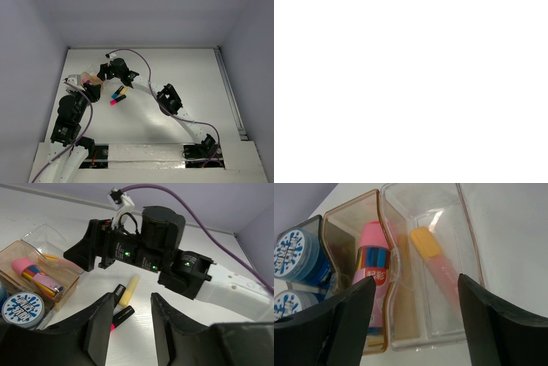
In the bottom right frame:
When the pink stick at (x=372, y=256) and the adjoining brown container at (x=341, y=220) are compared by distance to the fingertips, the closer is the pink stick.
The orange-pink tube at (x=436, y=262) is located 2.7 inches from the end effector's fingertips.
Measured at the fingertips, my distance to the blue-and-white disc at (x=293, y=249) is 6.5 inches.
